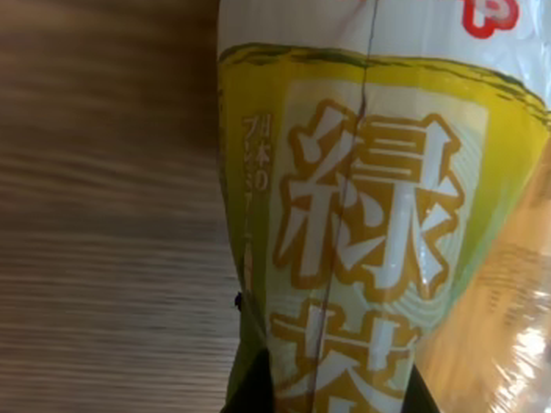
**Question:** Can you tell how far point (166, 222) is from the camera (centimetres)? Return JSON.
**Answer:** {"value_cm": 18.3}

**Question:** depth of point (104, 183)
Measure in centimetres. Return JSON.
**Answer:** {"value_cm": 17.8}

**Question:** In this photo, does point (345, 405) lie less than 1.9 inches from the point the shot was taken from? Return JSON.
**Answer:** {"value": false}

